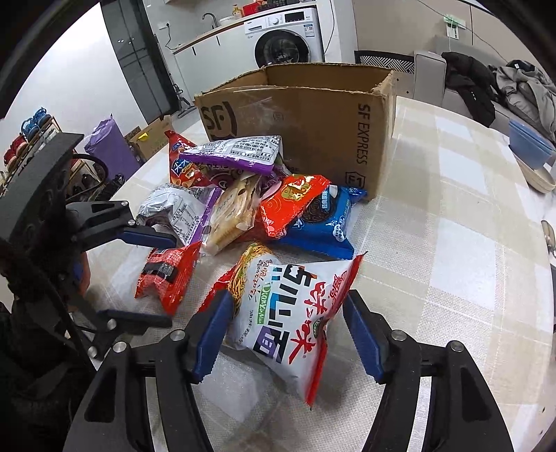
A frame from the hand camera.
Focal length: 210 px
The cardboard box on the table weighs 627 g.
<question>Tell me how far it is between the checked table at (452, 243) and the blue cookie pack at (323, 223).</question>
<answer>13.6 cm</answer>
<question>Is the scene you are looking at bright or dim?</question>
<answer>It is brightly lit, with light reflecting off the tabletop and the shiny wrappers.</answer>
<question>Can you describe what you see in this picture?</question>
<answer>My black gripper is over a pale tiled table with a pile of colourful snack-style packets in front of a cardboard box, and a washing machine stands in the background.</answer>
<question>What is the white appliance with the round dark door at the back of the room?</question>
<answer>A front-loading washing machine</answer>
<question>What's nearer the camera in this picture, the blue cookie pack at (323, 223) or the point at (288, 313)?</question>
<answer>the point at (288, 313)</answer>
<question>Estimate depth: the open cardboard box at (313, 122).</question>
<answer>15.8 cm</answer>
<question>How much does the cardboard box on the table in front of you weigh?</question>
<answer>627 g</answer>
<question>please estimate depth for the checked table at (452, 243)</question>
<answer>16.8 cm</answer>
